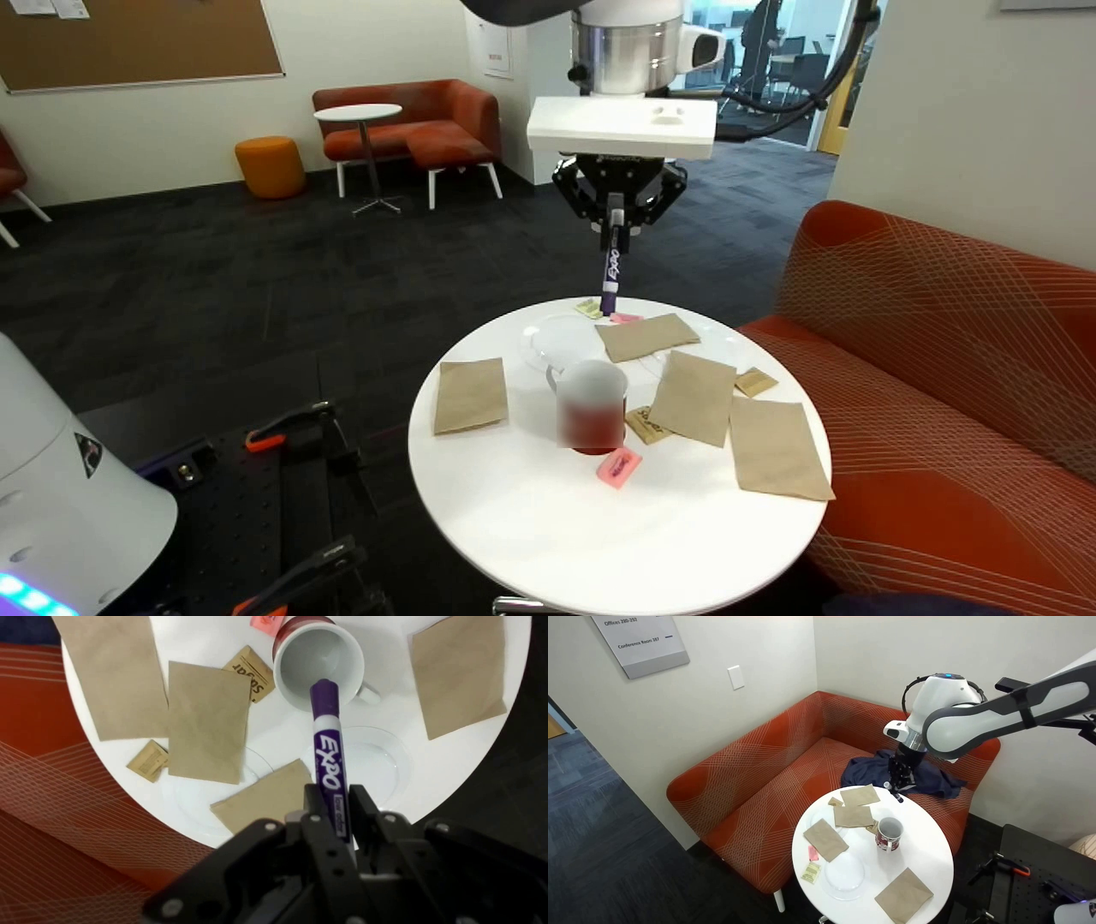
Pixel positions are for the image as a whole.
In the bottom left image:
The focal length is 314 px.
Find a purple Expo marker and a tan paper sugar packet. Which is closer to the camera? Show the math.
Purple Expo marker: pixel (327, 744), depth: about 16.9 cm
Tan paper sugar packet: pixel (257, 676), depth: about 40.4 cm
Compare the depths: 16.9 < 40.4
Answer: purple Expo marker
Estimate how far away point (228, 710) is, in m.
0.43
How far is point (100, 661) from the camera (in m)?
0.39
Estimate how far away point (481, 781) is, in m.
1.39
